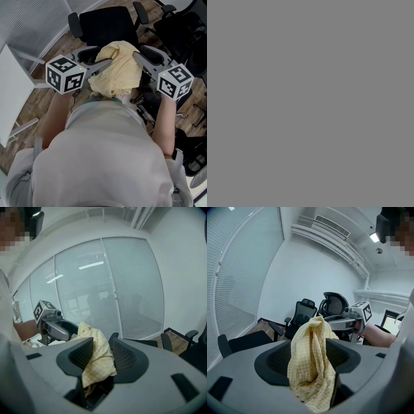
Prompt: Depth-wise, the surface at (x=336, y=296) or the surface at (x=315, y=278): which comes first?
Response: the surface at (x=336, y=296)

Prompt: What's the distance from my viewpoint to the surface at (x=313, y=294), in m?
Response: It's about 1.70m away.

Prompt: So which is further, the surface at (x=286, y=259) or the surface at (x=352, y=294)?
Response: Looks like the surface at (x=352, y=294).

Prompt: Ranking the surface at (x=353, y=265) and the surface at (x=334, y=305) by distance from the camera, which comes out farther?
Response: That would be the surface at (x=353, y=265).

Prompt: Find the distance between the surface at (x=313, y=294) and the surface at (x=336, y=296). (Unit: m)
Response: ~1.37m

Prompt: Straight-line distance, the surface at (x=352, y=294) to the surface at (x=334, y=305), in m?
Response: It comes to 2.25m.

